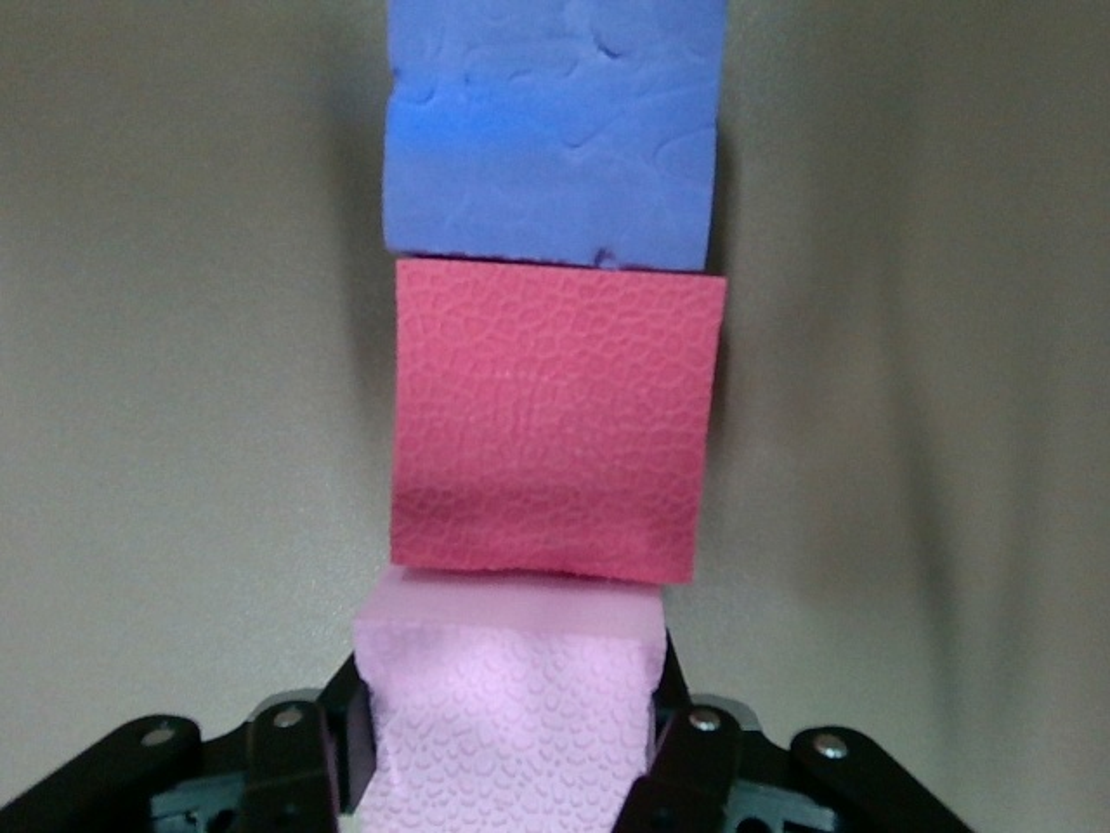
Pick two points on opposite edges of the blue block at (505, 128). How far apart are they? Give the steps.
Actual span ≈ 5.8 cm
Edges: (387, 125), (715, 135)
Span in pixels = √((715 − 387)² + (135 − 125)²) = 328 px
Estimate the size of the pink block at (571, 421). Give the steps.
Actual span ≈ 5.9 cm
Edges: (397, 411), (705, 430)
Span in pixels = √((705 − 397)² + (430 − 411)²) = 309 px
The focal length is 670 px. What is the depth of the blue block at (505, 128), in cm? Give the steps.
Depth = focal length × actual span / span in pixels = 670 × 5.8 / 328 = 11.8 cm
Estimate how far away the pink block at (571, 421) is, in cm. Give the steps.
Depth = focal length × actual span / span in pixels = 670 × 5.9 / 309 = 12.8 cm
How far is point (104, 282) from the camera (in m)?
0.171
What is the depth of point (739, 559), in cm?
19.3
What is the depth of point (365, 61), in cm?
16.4
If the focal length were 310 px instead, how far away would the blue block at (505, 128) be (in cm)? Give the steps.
Depth = focal length × actual span / span in pixels = 310 × 5.8 / 328 = 5.5 cm
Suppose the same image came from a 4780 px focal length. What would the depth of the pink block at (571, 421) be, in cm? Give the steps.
Depth = focal length × actual span / span in pixels = 4780 × 5.9 / 309 = 91.3 cm
